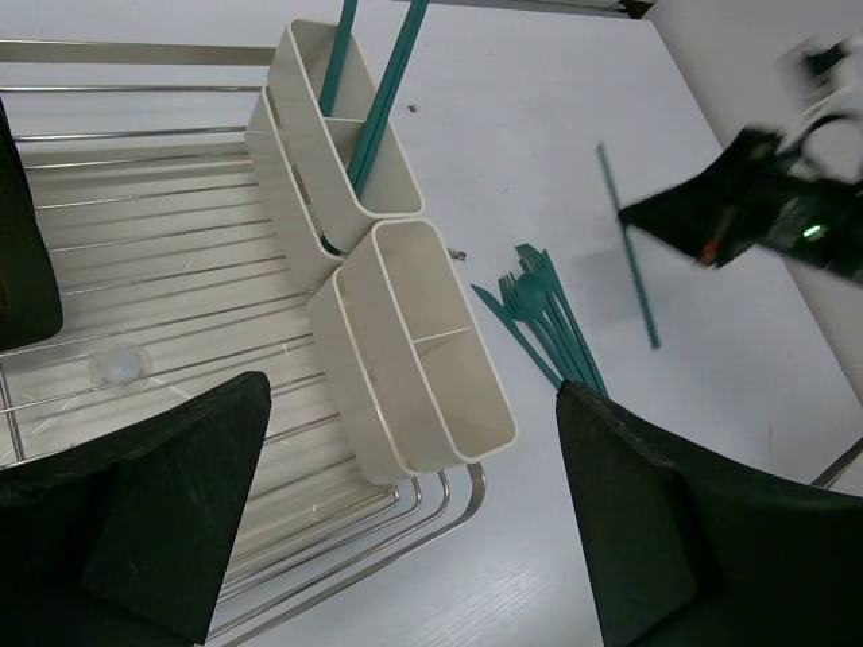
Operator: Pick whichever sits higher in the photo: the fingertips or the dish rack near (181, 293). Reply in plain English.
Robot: The dish rack near (181, 293) is higher in the photo.
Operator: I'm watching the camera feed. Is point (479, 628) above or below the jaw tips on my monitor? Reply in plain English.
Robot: In the image, point (479, 628) is below the jaw tips.
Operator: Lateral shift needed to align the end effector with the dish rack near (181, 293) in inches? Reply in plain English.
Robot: For the dish rack near (181, 293): 6.8 inches left.
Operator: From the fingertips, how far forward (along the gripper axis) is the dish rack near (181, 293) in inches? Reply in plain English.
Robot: About 6.9 inches.
